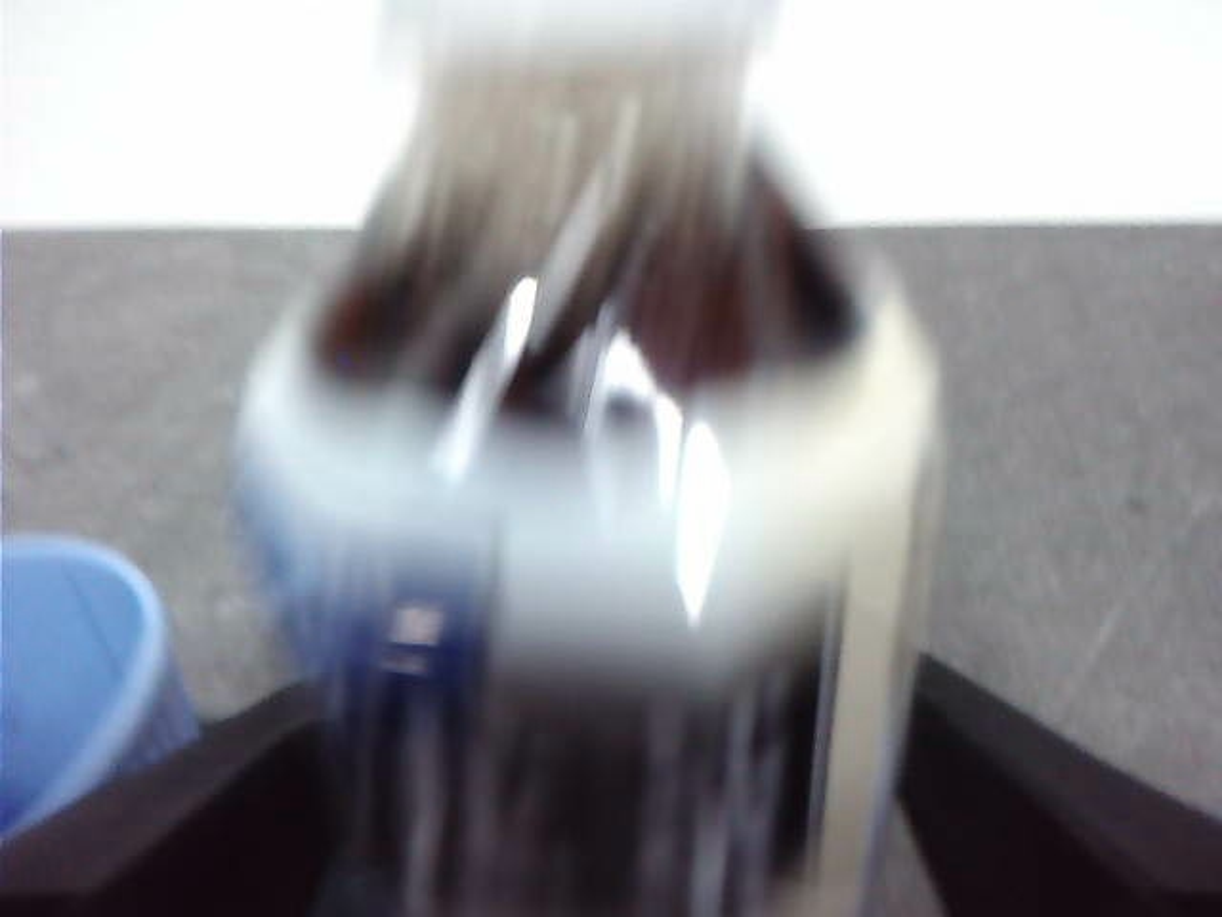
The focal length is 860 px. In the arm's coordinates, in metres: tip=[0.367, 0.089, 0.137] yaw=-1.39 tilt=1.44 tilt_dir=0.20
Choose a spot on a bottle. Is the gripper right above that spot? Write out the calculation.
Bottle: at (594, 478)
Going straight down, the gripper lands at: (633, 662)
Gap right in the image ≈ -0.006 m
Gap up in the image ≈ 0.041 m
Image right, in the arm's axes = (cos(yaw), sin(yaw)) = (cos(-1.39), sin(-1.39)) = (0.180, -0.984)
Image up, in the arm's axes = (-sin(yaw), cos(yaw)) = (0.984, 0.180)
Move = gap right · image right + gap up · image up = -0.006 · (0.180, -0.984) + 0.041 · (0.984, 0.180) = (0.039, 0.013) m
Target = tip + move = (0.367, 0.089) + (0.039, 0.013) = (0.406, 0.102) m
Distance to move = √(0.039² + 0.013²) = 0.041 m
Lined up (within 0.02 m)? 0.041 ≥ 0.02, so no
